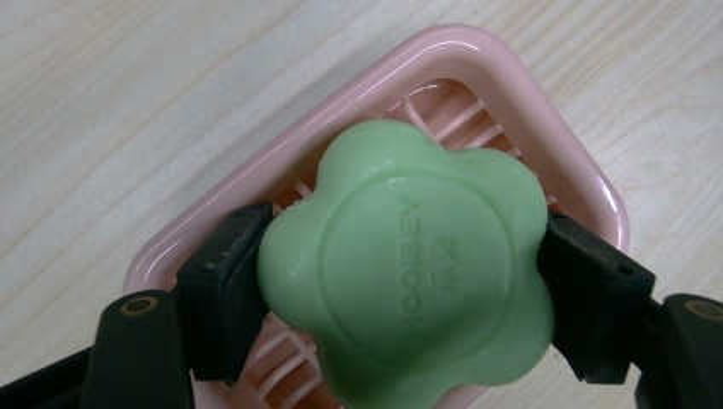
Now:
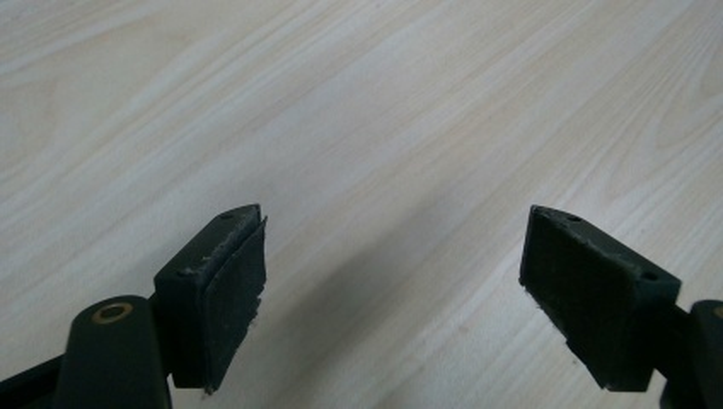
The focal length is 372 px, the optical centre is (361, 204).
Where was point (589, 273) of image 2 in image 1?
on the gripper
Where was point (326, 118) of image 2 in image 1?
out of view
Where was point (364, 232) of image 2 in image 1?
out of view
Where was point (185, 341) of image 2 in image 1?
on the gripper
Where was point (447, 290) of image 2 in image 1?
out of view
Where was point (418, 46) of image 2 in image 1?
out of view
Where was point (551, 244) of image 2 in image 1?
on the gripper
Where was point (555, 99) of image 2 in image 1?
out of view
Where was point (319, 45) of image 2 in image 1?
out of view
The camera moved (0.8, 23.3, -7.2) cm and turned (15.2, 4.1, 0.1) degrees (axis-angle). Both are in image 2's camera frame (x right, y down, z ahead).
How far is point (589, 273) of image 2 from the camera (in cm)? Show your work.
Match in image 1: it moves with the camera, so can't triangulate
Depth ≈ 7.4 cm
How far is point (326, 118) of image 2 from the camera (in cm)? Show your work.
Match in image 1: out of view, so can't triangulate
Depth ≈ 15.3 cm
